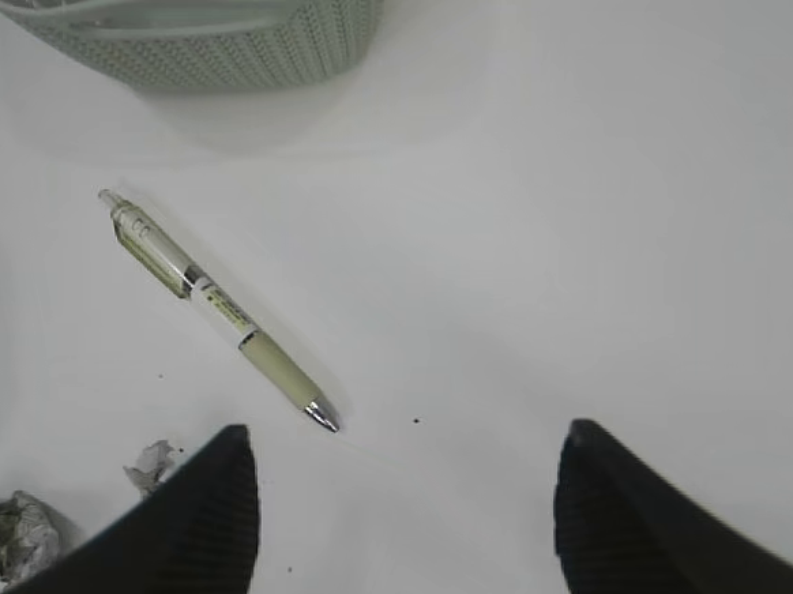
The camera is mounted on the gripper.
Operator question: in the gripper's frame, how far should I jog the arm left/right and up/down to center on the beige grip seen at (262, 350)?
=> Left: 57 mm / down: 62 mm
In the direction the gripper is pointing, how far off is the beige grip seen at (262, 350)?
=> About 150 mm
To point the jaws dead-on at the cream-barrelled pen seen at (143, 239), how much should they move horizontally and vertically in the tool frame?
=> Left: 108 mm / down: 22 mm
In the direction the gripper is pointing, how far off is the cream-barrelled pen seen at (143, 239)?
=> About 178 mm
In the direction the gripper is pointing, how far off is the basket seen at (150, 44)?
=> About 156 mm
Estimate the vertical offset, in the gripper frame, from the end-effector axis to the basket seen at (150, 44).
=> Up: 58 mm
